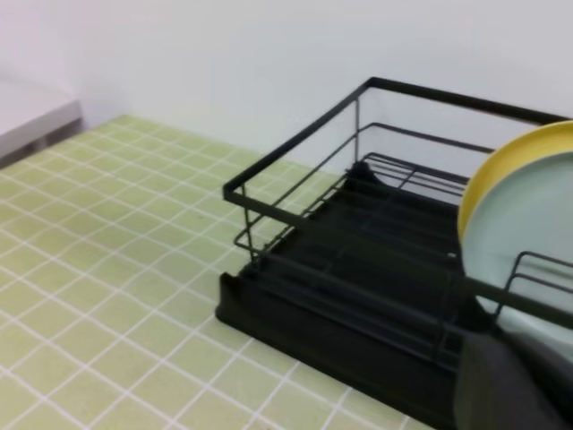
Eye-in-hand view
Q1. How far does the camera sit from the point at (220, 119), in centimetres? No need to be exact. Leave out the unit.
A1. 81

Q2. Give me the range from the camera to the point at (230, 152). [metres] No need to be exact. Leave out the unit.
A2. 0.80

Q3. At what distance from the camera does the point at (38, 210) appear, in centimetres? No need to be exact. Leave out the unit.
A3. 67

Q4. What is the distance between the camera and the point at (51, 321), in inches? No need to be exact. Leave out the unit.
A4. 20

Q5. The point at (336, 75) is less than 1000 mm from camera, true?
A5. yes

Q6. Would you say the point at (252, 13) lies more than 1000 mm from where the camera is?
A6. no

